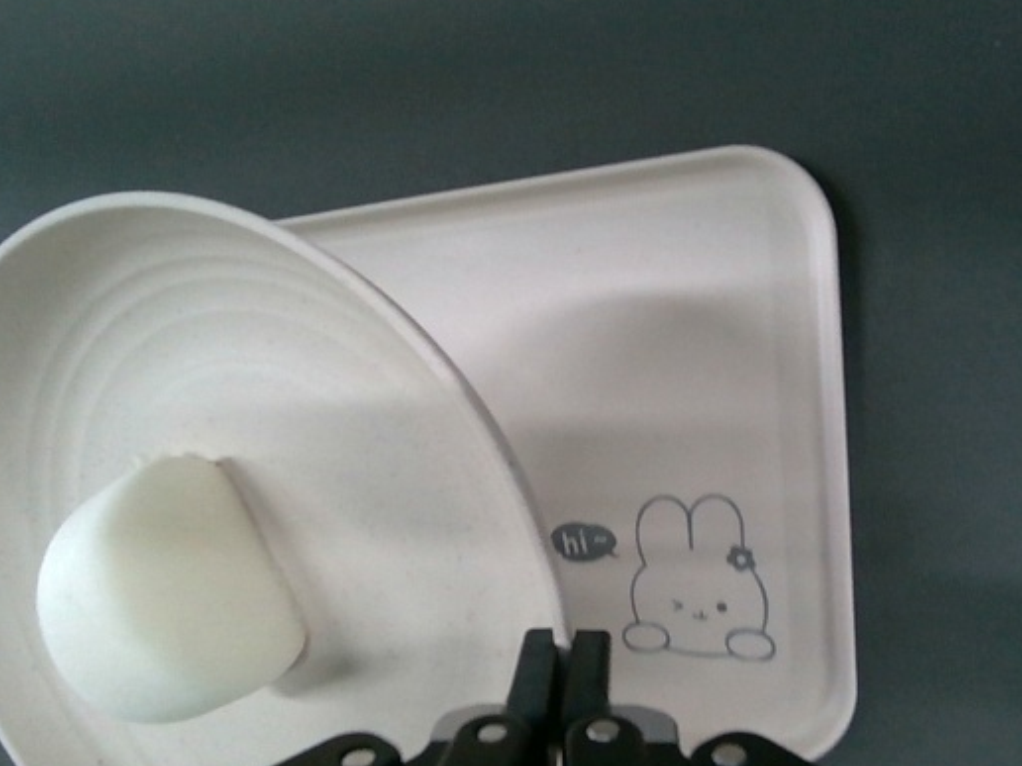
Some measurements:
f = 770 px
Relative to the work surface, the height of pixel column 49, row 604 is 15.9 cm.
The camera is 27.7 cm above the work surface.
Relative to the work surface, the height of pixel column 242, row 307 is 13.3 cm.
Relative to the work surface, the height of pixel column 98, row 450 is 13.0 cm.
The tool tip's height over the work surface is 13.5 cm.
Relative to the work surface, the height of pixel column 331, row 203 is 0.0 cm.
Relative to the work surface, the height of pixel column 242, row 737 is 11.4 cm.
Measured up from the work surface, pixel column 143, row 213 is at 15.1 cm.
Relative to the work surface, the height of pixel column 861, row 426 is 0.0 cm.
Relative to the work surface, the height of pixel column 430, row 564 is 11.6 cm.
